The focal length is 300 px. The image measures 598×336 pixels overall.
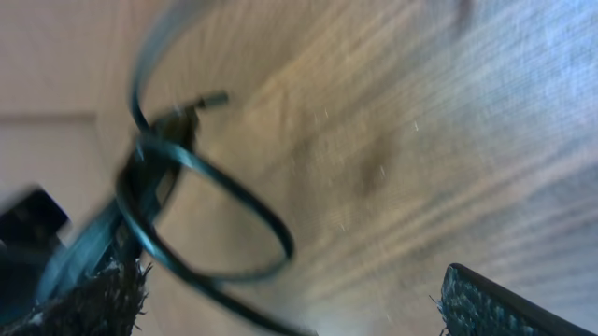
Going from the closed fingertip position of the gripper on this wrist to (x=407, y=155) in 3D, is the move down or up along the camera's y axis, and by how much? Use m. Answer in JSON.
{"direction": "up", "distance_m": 0.043}

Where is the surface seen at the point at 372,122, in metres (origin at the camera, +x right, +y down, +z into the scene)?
(0.058, -0.033, 0.231)

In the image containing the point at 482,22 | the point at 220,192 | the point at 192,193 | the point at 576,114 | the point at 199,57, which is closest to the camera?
the point at 576,114

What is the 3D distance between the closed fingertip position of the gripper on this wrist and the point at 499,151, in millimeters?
149

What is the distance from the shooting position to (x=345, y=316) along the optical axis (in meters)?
0.292

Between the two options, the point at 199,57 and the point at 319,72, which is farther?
the point at 199,57

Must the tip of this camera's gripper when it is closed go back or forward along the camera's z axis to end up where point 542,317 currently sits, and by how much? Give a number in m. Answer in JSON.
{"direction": "back", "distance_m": 0.032}

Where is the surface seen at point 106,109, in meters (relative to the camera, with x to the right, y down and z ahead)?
(-0.489, -0.146, 0.774)

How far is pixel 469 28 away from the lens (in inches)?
6.83

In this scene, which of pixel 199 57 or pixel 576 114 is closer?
pixel 576 114

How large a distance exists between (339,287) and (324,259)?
29 mm

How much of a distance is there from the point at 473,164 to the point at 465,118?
29 mm

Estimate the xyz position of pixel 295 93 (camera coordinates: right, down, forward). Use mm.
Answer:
(-1, -68, 282)

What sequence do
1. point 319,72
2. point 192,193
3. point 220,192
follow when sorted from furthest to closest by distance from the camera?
point 192,193 → point 220,192 → point 319,72

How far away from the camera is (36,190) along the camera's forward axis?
219mm

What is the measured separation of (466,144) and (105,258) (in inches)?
8.53

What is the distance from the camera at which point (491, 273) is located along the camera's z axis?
0.626ft

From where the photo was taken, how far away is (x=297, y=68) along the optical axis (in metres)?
0.275

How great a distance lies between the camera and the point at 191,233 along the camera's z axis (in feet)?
1.726

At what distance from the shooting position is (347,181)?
25.9cm

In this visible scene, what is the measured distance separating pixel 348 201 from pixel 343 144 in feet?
0.162

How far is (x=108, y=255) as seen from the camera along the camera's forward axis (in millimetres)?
159

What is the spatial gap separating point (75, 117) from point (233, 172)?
693 millimetres

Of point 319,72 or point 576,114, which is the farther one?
point 319,72

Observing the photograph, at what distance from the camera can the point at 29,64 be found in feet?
2.002

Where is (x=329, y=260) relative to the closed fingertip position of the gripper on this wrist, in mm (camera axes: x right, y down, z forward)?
(32, 56, 198)

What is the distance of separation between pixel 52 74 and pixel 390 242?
780mm
